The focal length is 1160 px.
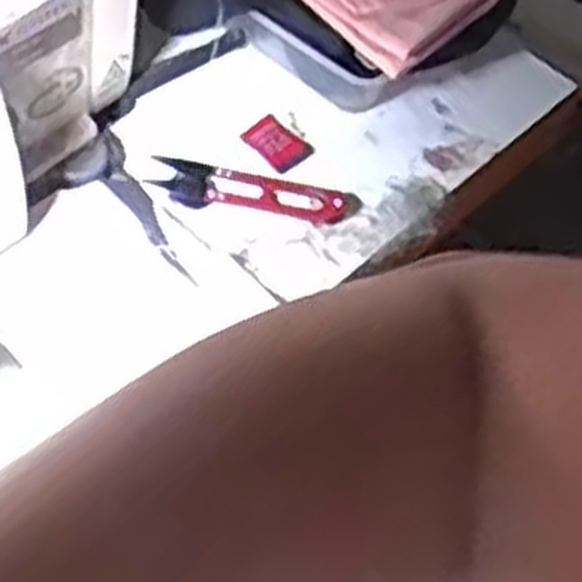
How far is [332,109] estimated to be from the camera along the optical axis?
627mm

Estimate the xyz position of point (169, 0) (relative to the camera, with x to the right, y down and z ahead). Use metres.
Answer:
(-0.067, -0.160, 0.633)

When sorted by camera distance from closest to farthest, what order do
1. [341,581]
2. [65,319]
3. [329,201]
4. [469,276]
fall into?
[341,581] < [469,276] < [65,319] < [329,201]

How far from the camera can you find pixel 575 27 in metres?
0.991

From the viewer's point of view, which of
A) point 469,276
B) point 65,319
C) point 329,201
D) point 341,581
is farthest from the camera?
point 329,201

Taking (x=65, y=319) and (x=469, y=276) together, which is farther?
(x=65, y=319)

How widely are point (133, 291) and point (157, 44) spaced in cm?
16.9

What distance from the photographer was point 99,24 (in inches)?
21.62

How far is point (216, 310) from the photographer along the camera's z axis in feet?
1.773

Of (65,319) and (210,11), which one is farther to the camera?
(210,11)

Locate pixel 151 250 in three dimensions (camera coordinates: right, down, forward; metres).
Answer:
(-0.067, -0.019, 0.554)

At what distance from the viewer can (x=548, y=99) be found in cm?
66.1

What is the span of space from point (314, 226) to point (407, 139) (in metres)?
0.084

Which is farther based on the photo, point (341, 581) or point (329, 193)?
point (329, 193)

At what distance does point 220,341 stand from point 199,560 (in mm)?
54

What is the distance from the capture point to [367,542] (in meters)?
0.277

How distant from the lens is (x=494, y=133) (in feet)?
2.090

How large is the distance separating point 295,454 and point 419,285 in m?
0.055

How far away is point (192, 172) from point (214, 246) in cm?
4.8

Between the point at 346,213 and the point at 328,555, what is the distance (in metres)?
0.329

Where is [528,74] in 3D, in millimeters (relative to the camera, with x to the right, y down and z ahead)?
(132, -122, 663)

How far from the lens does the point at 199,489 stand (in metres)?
0.268

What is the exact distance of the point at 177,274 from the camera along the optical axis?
1.799 ft
